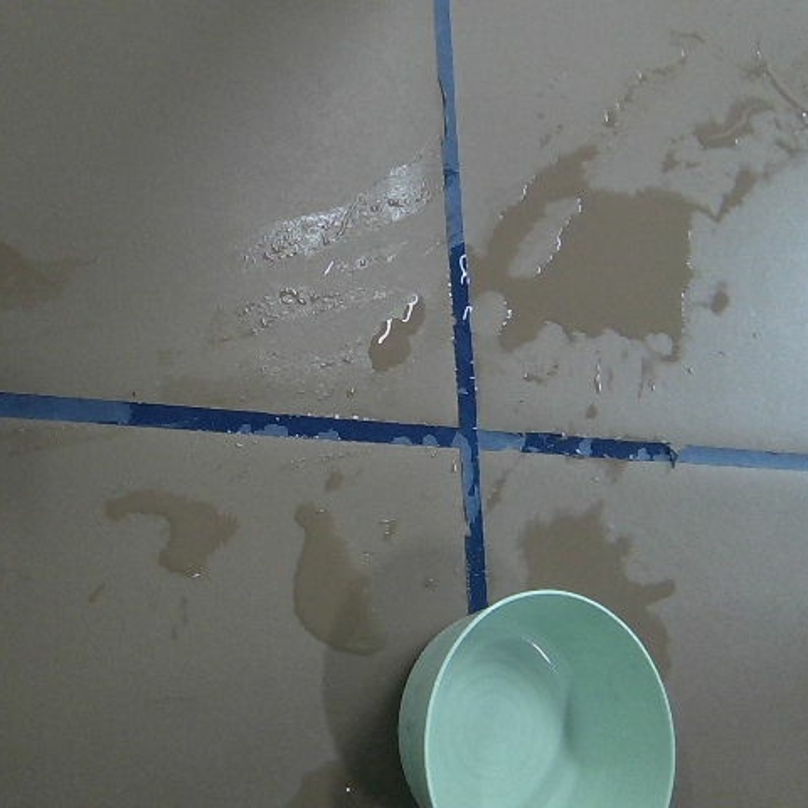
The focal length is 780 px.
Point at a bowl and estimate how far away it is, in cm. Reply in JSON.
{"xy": [534, 702], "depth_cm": 35.2}
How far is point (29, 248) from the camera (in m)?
0.32
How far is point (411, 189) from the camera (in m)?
0.40
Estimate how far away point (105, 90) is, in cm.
34.9
